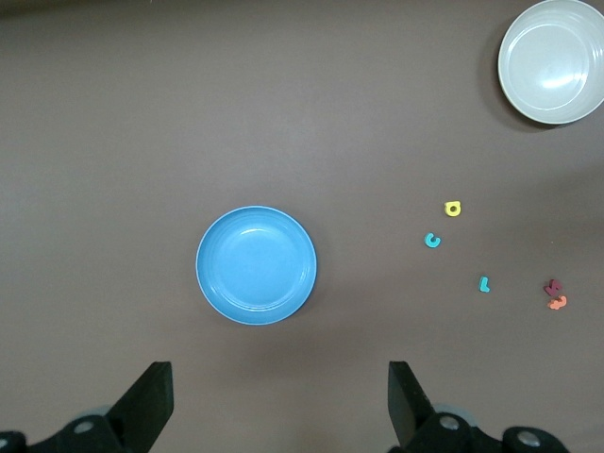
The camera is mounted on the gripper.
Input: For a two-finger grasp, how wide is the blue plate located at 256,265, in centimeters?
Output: 19.8
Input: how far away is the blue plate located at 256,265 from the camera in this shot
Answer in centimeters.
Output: 61.9
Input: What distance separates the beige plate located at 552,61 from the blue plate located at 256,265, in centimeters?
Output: 59.9
